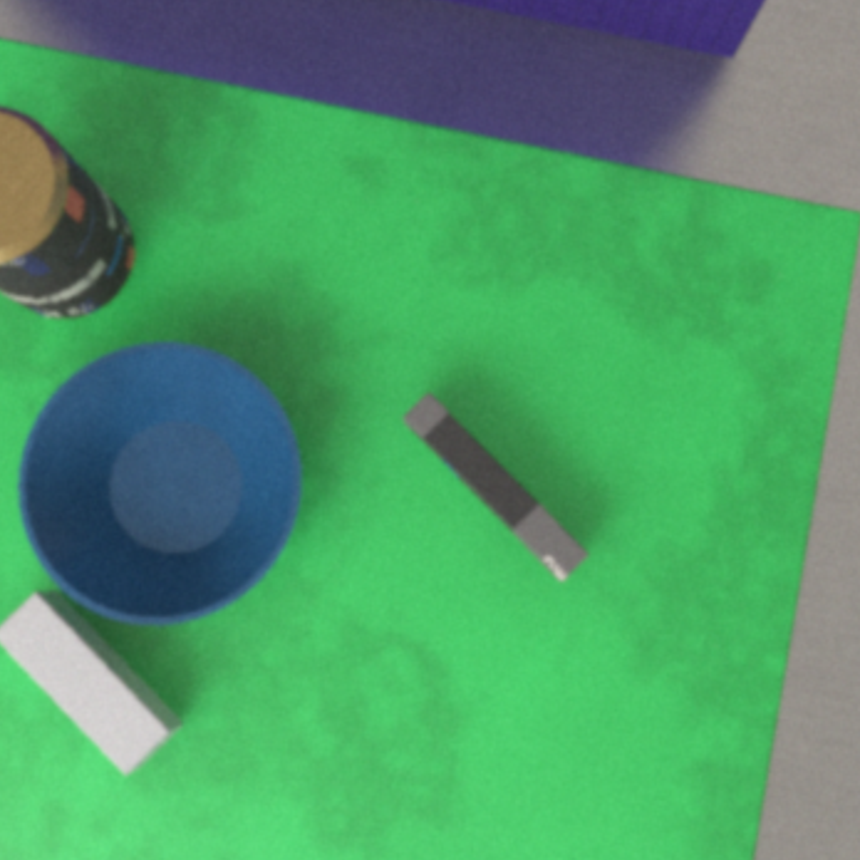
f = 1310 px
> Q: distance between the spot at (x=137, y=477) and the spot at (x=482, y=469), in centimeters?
16.5
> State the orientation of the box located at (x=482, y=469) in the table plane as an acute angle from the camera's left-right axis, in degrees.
46
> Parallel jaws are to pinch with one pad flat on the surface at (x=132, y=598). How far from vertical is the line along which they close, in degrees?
51
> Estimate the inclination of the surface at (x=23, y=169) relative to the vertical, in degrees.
90
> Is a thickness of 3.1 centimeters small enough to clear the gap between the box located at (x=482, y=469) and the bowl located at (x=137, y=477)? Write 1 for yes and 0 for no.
1
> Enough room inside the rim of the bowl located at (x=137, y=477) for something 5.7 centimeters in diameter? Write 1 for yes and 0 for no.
1
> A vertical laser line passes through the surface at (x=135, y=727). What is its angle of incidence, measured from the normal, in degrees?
0
